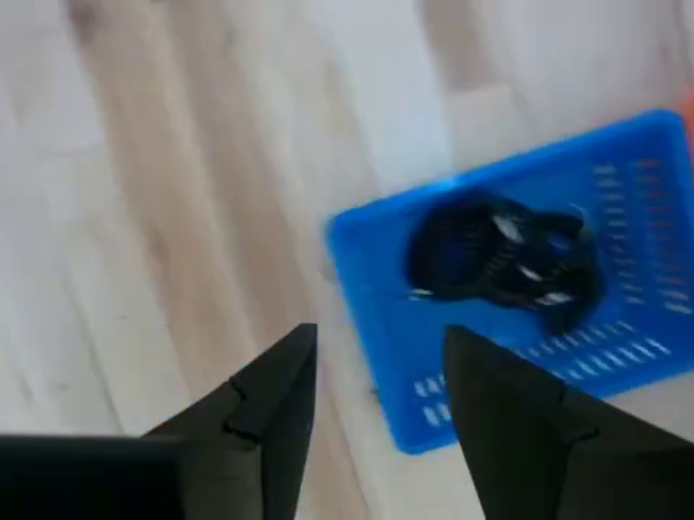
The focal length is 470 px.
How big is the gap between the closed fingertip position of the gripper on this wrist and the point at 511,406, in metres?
0.041

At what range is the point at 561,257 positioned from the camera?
0.781ft

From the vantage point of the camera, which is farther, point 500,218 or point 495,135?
point 495,135

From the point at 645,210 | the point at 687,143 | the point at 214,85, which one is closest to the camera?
the point at 687,143

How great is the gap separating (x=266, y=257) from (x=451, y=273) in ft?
0.323

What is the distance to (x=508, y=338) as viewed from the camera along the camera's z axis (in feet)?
0.854

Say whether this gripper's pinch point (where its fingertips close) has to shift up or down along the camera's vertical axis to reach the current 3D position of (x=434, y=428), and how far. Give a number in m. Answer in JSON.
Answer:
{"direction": "down", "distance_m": 0.059}

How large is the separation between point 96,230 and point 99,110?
2.51 inches

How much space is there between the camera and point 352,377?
10.44 inches

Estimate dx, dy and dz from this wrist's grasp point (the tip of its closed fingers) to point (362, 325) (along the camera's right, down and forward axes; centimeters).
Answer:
(-0.2, 1.0, 9.7)

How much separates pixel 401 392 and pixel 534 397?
167 mm

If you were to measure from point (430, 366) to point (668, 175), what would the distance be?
0.146 meters

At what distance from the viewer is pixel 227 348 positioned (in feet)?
0.859

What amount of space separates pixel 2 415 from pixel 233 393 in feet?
0.908

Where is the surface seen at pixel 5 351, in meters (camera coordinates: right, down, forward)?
(-0.194, 0.052, 0.259)

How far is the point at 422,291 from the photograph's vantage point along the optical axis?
247mm

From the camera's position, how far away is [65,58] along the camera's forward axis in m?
0.240

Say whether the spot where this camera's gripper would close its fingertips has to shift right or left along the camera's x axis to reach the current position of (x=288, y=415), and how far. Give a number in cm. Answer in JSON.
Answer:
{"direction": "left", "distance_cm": 1.7}

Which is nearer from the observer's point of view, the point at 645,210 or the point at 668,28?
the point at 645,210

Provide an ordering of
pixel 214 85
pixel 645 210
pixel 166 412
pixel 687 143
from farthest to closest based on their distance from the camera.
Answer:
pixel 166 412, pixel 214 85, pixel 645 210, pixel 687 143

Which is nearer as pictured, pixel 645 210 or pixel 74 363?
pixel 645 210

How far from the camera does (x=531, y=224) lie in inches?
8.97

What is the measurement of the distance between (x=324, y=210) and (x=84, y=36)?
0.503 ft

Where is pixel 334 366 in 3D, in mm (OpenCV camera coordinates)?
(-7, 60, 264)

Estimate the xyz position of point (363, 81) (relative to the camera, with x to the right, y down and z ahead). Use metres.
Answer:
(0.009, -0.093, 0.244)

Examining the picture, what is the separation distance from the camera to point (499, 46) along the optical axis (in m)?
0.243

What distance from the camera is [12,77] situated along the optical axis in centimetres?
24.1
